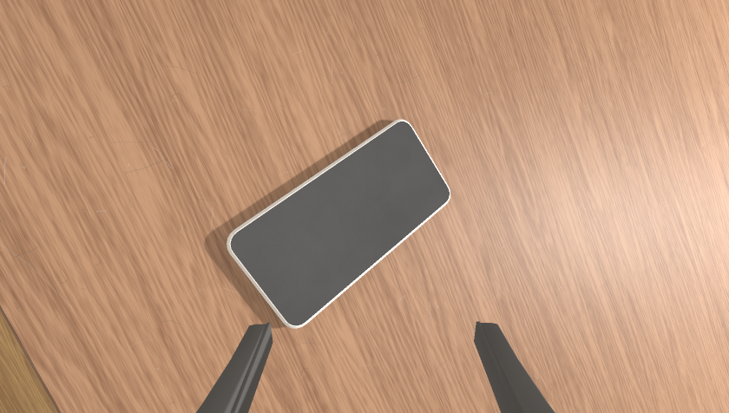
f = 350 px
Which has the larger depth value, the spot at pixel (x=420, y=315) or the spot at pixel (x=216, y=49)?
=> Between the spot at pixel (x=420, y=315) and the spot at pixel (x=216, y=49), the more distant from the lens is the spot at pixel (x=420, y=315).
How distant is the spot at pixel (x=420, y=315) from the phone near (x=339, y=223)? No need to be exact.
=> The distance of the phone near (x=339, y=223) from the spot at pixel (x=420, y=315) is about 92 millimeters.
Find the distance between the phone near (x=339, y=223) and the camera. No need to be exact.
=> The phone near (x=339, y=223) has a depth from the camera of 222 millimeters.
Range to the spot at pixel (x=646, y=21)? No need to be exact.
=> Measured from the camera, the spot at pixel (x=646, y=21) is 378 millimeters away.
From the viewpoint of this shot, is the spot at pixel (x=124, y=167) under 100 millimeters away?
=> nope
